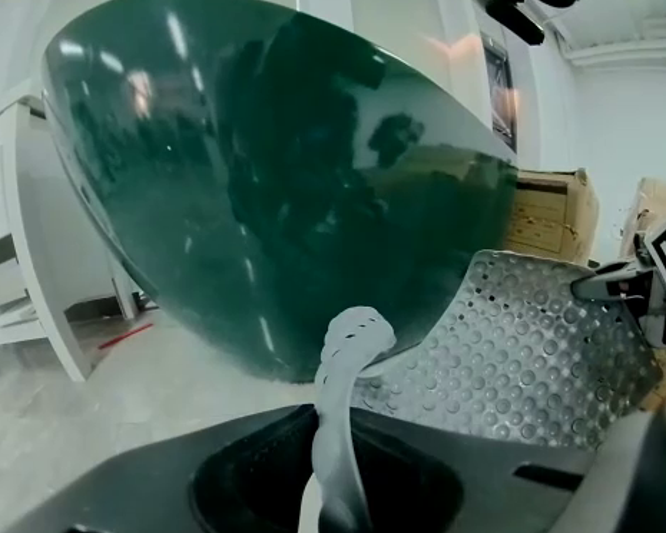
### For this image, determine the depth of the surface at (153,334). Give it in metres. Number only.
0.508

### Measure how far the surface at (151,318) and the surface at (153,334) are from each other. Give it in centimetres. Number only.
13.9

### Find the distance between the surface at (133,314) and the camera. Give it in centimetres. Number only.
62.1

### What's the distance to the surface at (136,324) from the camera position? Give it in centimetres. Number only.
56.4

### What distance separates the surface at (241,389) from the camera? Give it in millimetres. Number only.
340

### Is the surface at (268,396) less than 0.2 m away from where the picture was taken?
no

